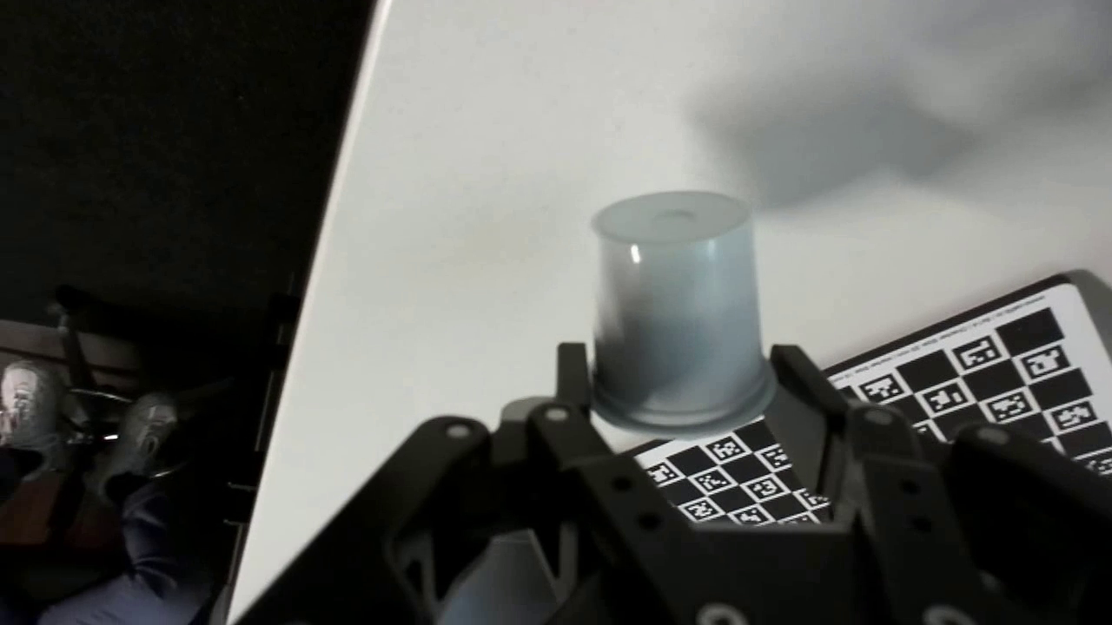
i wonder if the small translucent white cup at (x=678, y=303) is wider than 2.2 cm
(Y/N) Y
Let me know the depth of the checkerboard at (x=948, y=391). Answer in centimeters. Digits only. 28.8
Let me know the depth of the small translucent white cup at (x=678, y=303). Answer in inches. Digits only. 5.4
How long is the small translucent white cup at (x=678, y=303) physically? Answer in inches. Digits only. 2.4
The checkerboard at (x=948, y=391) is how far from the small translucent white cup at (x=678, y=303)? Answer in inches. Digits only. 8.4
